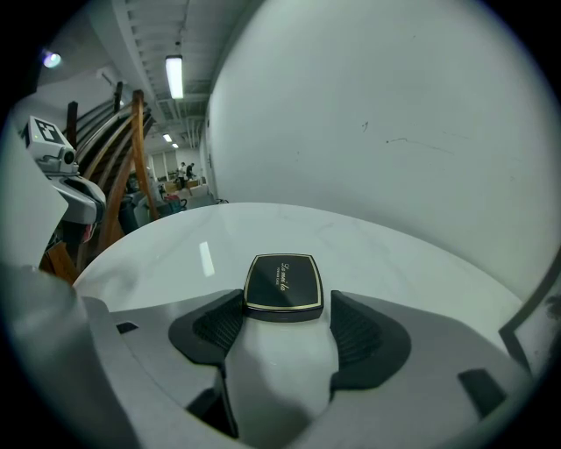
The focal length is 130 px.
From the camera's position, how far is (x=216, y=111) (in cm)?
137.3

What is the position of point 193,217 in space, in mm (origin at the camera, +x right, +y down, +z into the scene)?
(-235, -23, 300)

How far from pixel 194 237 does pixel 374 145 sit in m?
0.429

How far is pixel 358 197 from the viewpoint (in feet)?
1.034

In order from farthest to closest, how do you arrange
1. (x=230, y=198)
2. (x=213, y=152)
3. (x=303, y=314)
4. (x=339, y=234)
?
(x=213, y=152) → (x=230, y=198) → (x=339, y=234) → (x=303, y=314)

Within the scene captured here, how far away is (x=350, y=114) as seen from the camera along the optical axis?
0.842 feet

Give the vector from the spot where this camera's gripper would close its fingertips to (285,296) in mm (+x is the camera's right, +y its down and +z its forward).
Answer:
(7, 1, -11)

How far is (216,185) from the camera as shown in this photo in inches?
95.58

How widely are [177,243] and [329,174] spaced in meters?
0.412

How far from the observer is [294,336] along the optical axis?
0.295 feet

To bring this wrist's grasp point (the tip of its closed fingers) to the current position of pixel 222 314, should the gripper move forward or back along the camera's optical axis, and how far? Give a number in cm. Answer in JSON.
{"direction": "back", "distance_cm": 4.0}

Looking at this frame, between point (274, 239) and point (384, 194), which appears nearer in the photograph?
point (274, 239)

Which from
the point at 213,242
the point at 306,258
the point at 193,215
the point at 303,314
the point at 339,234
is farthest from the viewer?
the point at 193,215

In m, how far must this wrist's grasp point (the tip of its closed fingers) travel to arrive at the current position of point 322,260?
0.088

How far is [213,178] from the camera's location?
2.567m

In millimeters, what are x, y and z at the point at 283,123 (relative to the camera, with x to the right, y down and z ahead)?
(-6, -421, 459)

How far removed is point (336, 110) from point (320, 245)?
0.368 meters

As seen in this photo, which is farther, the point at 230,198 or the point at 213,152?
the point at 213,152

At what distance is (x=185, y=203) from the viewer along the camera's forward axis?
2586mm

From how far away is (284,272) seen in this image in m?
0.110

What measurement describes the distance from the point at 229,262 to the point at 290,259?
9.6cm

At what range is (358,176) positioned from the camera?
298mm

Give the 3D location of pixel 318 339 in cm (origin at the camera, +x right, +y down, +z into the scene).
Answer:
(2.7, 9.1, 8.6)

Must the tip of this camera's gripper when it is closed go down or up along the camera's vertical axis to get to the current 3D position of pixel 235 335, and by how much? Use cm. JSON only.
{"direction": "down", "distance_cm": 2.6}

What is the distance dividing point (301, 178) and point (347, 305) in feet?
1.502

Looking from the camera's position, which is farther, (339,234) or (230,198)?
(230,198)

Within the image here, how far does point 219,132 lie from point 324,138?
1.707m
